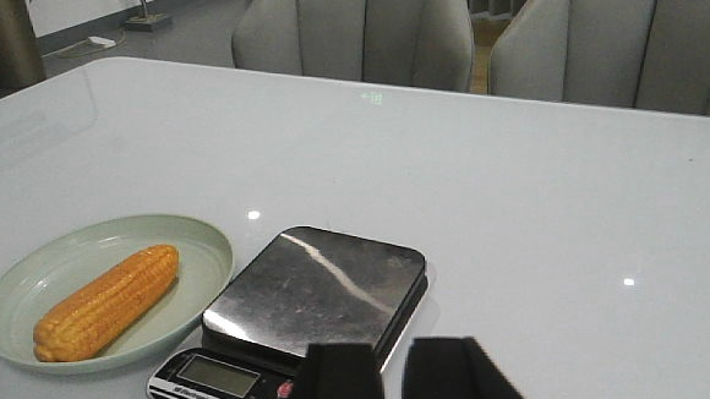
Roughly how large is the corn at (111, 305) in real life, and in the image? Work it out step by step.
Physical span ≈ 12.8 cm
Opposite edges: (36, 356), (178, 261)
Apparent span = √((178 − 36)² + (356 − 261)²) = 171 px
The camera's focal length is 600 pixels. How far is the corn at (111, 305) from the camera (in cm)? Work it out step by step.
Distance = focal length × physical span ÷ apparent span = 600 × 12.8 ÷ 171 = 44.9 cm
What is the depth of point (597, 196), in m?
0.636
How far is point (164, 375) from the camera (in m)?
0.415
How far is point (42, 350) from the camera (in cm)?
42.7
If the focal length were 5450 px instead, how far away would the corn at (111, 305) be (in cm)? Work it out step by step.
Distance = focal length × physical span ÷ apparent span = 5450 × 12.8 ÷ 171 = 408.0 cm
